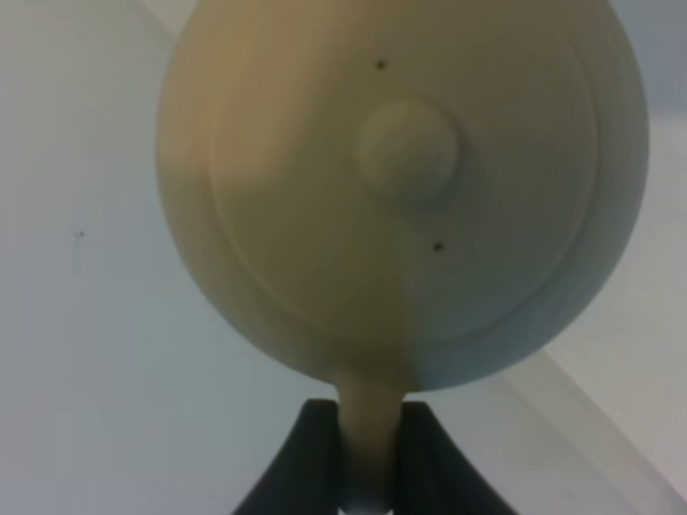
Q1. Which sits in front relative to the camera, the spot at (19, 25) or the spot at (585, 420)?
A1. spot at (19, 25)

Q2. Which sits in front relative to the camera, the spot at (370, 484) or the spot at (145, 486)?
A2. spot at (370, 484)

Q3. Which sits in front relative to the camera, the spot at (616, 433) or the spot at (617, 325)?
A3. spot at (617, 325)

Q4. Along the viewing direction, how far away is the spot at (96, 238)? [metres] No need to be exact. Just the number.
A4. 0.26

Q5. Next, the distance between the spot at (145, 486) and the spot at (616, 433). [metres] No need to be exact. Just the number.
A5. 0.23

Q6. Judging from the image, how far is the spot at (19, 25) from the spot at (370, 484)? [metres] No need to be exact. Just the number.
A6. 0.21

